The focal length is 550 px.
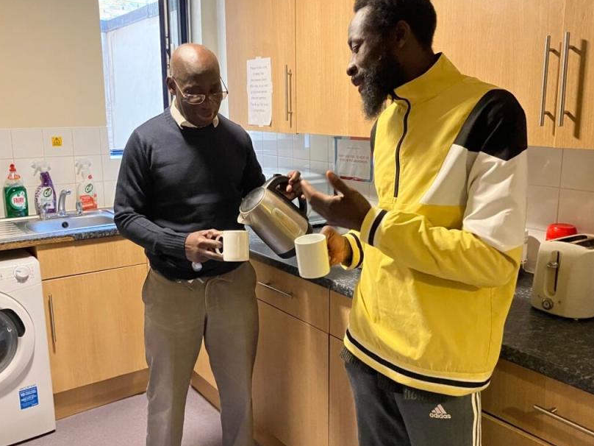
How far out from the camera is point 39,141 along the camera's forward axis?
2.81 m

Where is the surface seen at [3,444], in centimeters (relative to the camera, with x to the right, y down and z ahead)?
(-123, 93, 233)

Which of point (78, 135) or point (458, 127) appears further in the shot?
point (78, 135)

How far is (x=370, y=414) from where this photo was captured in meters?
1.35

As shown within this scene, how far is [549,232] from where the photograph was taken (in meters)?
1.65

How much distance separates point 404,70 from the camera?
118 centimetres

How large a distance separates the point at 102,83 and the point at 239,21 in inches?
39.6

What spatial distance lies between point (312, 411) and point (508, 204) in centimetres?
118

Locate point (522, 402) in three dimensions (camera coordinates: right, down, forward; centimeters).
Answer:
(52, 41, 125)

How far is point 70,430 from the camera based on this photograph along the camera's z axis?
8.12 feet

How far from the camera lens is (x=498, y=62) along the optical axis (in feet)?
4.57

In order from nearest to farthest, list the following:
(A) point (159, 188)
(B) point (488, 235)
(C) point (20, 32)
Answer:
(B) point (488, 235) → (A) point (159, 188) → (C) point (20, 32)

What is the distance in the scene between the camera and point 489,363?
1163mm

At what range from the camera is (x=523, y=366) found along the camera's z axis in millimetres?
1220

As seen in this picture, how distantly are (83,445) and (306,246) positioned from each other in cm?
169

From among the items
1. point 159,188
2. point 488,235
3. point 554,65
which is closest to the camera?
point 488,235

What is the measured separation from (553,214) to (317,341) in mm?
869

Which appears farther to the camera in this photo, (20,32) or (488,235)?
(20,32)

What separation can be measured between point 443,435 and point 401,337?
0.23m

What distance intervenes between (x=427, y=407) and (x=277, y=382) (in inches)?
38.6

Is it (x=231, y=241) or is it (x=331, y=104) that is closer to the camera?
(x=231, y=241)

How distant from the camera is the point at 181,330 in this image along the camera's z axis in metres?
1.83

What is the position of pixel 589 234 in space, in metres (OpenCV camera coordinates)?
(0.88, 0.03, 1.63)
